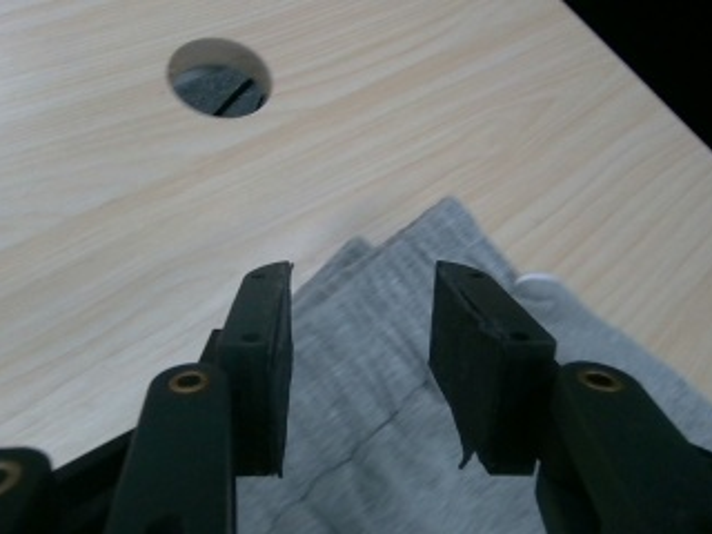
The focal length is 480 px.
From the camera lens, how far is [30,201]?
0.591 ft

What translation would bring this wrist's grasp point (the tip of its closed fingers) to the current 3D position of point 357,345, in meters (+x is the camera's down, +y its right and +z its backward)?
(0.023, -0.002, -0.072)

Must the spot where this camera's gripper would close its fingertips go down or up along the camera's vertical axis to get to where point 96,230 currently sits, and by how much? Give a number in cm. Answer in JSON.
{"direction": "up", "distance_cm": 2.2}

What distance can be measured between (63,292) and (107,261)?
1.9 centimetres

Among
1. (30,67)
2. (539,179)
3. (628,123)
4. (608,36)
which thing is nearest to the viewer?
(30,67)

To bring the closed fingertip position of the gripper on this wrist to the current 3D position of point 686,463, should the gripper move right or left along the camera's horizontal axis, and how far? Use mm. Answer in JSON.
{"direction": "right", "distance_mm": 35}

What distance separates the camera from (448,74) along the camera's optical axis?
0.925 feet

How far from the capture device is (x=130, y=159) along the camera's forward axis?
200mm

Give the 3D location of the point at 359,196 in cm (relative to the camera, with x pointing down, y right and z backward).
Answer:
(-3.3, 0.1, -23.0)

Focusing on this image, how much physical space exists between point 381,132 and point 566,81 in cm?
14.4

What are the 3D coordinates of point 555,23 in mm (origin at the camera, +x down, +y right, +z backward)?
(-165, 134, -335)

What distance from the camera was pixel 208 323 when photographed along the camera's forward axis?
0.606 feet

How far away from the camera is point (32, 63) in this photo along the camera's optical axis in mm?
203

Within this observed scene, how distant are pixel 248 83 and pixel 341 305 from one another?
135 millimetres

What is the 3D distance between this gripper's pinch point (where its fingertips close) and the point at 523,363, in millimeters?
46

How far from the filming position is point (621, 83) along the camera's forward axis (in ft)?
1.084

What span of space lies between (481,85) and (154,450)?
28.1 centimetres

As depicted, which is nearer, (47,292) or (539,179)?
(47,292)

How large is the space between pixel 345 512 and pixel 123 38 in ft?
0.753

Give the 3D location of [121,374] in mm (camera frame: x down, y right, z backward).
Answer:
(39, -85, -168)

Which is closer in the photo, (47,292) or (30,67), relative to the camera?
(47,292)

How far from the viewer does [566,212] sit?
0.268m

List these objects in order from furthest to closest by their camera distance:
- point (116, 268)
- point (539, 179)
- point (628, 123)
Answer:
point (628, 123)
point (539, 179)
point (116, 268)

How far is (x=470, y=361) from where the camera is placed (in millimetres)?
87

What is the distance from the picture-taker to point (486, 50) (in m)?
0.301

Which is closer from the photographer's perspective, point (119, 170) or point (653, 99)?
point (119, 170)

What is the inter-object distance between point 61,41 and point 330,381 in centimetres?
19.5
